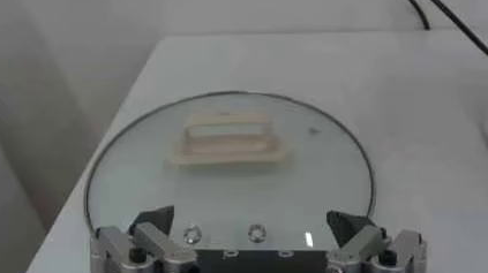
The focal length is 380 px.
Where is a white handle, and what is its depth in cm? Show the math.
Position in the image: (230, 138)
Endpoints: (179, 139), (277, 135)
Apparent size = sqrt((277 - 179)**2 + (139 - 135)**2) = 98 px
Actual size ~ 9.3 cm
Distance from the camera = focal length * actual size / apparent size = 380 * 9.3 / 98 = 36.1 cm
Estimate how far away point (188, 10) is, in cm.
64.1
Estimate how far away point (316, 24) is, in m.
0.64
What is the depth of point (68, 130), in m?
0.81
